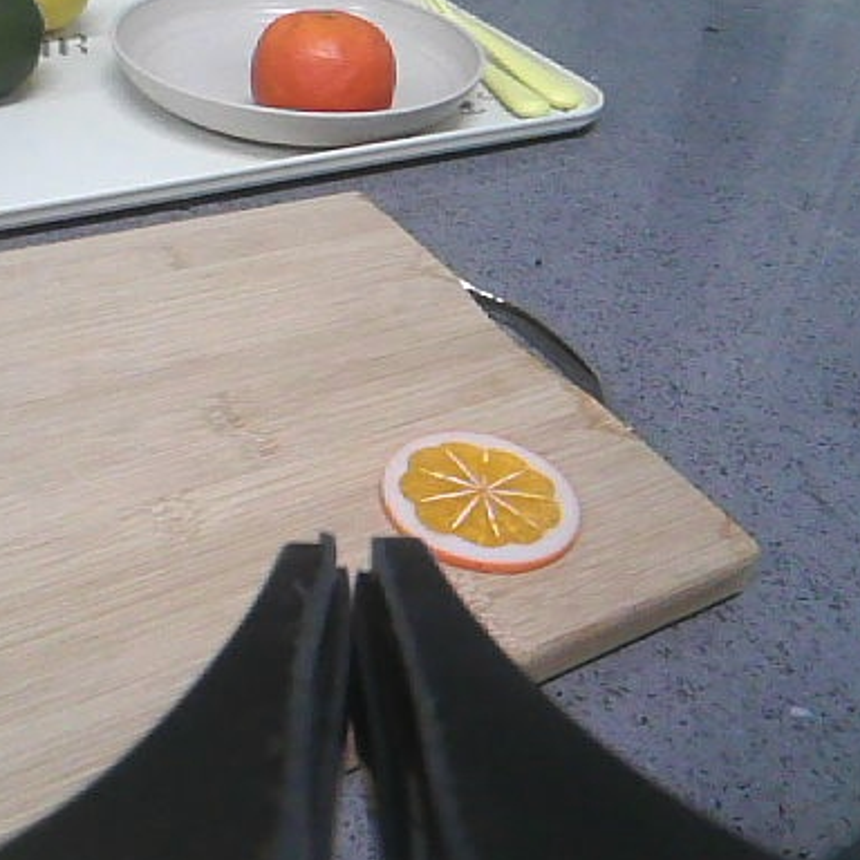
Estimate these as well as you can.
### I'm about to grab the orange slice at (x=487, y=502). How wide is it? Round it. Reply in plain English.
Maybe 6 cm.

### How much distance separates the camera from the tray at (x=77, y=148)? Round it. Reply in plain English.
The tray at (x=77, y=148) sits about 52 cm away.

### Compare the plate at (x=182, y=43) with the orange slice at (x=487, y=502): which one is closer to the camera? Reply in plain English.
That would be the orange slice.

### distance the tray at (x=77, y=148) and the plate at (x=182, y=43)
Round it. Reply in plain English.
Just about 15 cm.

